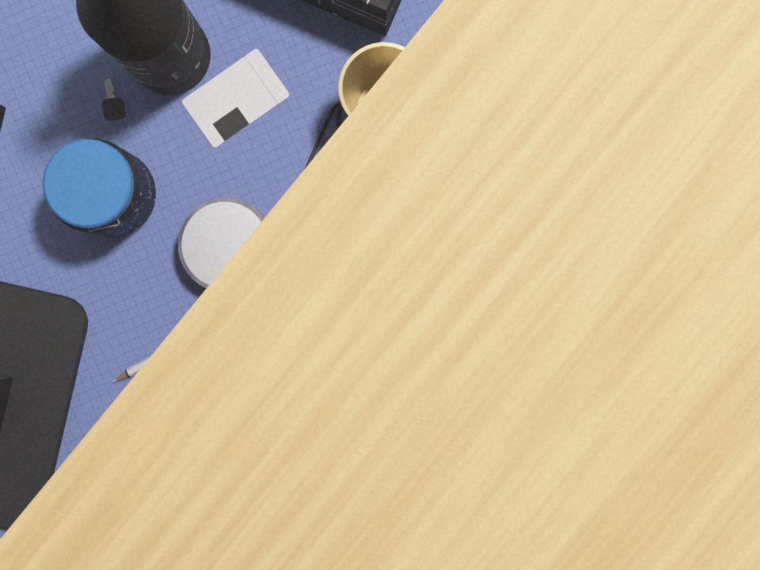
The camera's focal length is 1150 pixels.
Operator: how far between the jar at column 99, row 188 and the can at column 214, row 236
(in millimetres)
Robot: 115
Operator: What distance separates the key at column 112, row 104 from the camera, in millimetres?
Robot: 1066
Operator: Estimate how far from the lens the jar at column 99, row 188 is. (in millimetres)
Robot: 968
